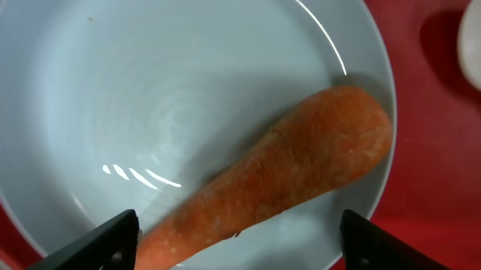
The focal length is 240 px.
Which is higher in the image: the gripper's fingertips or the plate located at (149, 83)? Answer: the plate located at (149, 83)
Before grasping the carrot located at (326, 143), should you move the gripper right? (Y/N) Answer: Y
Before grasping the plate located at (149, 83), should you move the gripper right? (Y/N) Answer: N
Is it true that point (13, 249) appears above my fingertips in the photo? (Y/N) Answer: N
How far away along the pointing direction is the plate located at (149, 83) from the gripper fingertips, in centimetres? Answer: 4.8 centimetres
